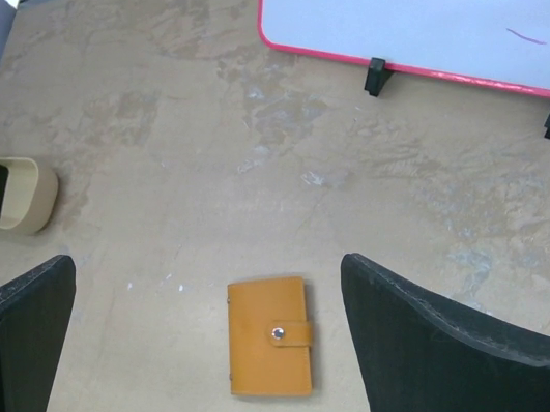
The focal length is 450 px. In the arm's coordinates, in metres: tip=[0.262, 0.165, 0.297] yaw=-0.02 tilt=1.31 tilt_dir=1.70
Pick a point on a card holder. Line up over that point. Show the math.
Card holder: pixel (268, 326)
Going straight down, the gripper lands at: (374, 343)
Gap right in the picture ≈ -0.087 m
Gap up in the picture ≈ 0.018 m
Picture right, in the arm's axes = (cos(yaw), sin(yaw)) = (cos(-0.02), sin(-0.02)) = (1.000, -0.020)
Picture up, in the arm's axes = (-sin(yaw), cos(yaw)) = (0.020, 1.000)
Move = gap right × picture right + gap up × picture up = -0.087 × (1.000, -0.020) + 0.018 × (0.020, 1.000) = (-0.087, 0.020) m
Goal = tip + move = (0.262, 0.165) + (-0.087, 0.020) = (0.175, 0.185) m
Distance to move = √((-0.087)² + 0.020²) = 0.089 m
Already lined up (within 0.02 m)? 0.089 ≥ 0.02, so no
